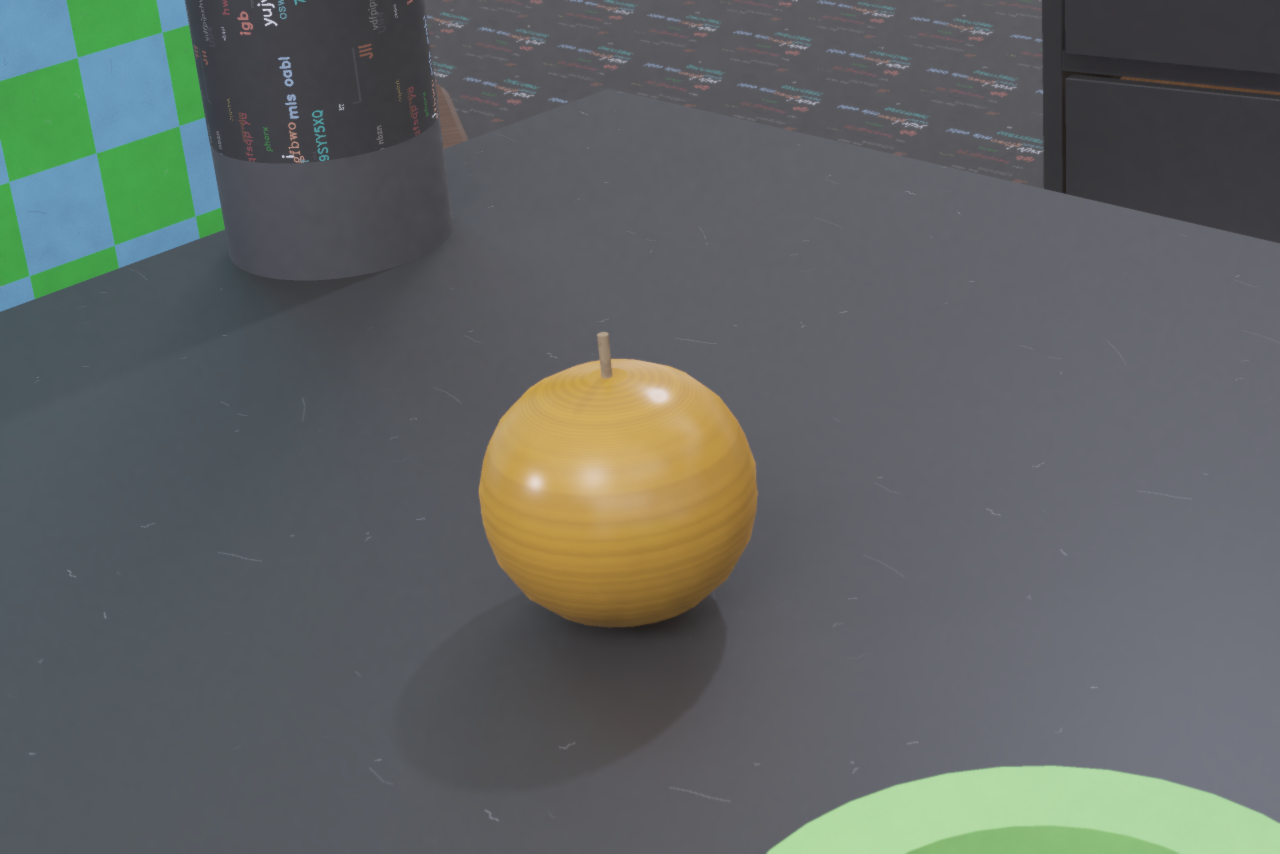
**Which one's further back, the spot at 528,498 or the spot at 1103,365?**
spot at 1103,365

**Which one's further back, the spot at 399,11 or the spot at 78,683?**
spot at 399,11

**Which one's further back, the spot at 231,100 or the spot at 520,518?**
spot at 231,100

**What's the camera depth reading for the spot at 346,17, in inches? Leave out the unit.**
27.8

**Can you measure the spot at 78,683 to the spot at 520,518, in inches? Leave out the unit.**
4.4

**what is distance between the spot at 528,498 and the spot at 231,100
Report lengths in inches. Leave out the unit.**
10.8

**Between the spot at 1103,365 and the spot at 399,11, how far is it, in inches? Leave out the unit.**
9.8

